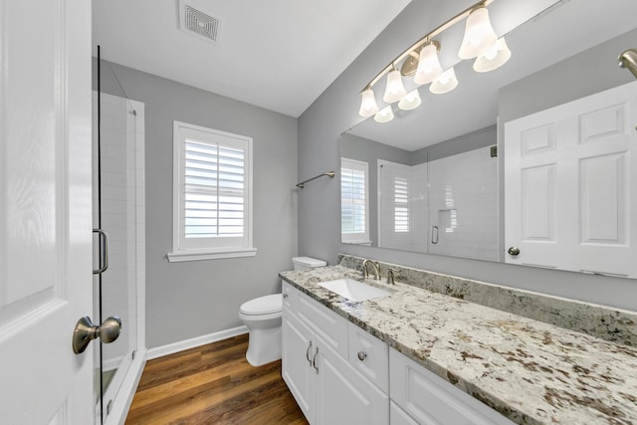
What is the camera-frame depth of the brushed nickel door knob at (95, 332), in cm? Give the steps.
Edges: (72, 340), (121, 322)
Physical size across the view ≈ 11.1 cm
Size in the image = √((121 − 72)² + (340 − 322)²) = 52 px
Focal length ≈ 230 px
Distance = focal length × physical size / size in the image = 230 × 11.1 / 52 = 49.1 cm
